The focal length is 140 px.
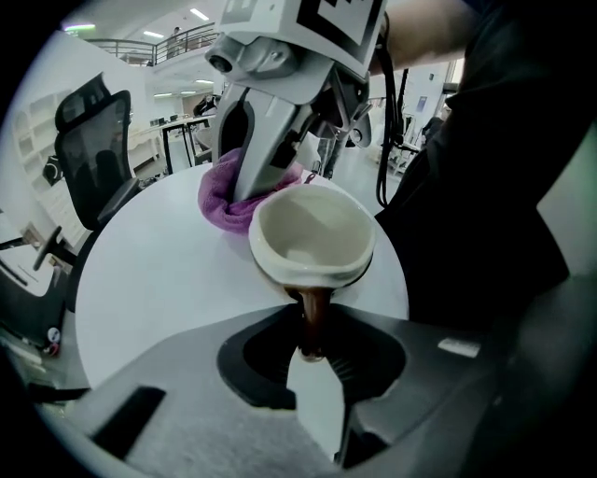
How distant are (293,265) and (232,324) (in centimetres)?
5.3

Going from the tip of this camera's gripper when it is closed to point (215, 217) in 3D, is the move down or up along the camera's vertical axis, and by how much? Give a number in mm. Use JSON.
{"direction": "up", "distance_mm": 69}

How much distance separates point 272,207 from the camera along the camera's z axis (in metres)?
0.119

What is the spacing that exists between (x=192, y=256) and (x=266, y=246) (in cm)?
11.1

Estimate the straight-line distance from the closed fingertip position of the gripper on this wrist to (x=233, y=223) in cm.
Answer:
9.3

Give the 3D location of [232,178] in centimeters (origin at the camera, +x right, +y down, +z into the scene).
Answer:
(-6.0, -4.8, 10.6)

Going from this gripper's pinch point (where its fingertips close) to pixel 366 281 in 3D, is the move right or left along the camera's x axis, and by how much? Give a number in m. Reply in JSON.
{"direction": "right", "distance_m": 0.064}

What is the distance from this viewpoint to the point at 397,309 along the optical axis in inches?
5.31

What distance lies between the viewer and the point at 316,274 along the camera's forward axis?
94 mm

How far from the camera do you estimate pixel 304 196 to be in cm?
12.5

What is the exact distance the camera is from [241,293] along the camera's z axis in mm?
126

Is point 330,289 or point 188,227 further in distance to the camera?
point 188,227

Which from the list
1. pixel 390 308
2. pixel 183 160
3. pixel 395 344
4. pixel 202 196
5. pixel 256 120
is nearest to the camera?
pixel 395 344

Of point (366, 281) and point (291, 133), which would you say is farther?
point (366, 281)

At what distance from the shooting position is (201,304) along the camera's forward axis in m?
0.109

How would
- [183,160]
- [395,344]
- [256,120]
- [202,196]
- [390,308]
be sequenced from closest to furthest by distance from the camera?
[395,344] < [256,120] < [202,196] < [390,308] < [183,160]

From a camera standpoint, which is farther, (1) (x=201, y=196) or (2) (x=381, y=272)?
(2) (x=381, y=272)

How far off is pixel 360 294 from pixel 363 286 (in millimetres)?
10

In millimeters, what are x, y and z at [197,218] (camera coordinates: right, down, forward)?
(-159, -25, 179)

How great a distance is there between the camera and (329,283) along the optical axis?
96 millimetres

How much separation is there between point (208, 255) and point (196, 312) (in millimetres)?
65

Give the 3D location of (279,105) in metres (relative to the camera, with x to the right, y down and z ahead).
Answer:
(-0.016, -0.082, 0.069)

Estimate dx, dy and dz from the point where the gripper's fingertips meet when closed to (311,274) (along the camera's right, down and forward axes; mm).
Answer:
(-3, -27, -16)

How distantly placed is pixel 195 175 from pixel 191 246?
8.33 inches

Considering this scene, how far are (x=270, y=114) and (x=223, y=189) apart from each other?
0.229 ft

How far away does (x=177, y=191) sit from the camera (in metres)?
0.213

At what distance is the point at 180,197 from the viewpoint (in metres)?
0.204
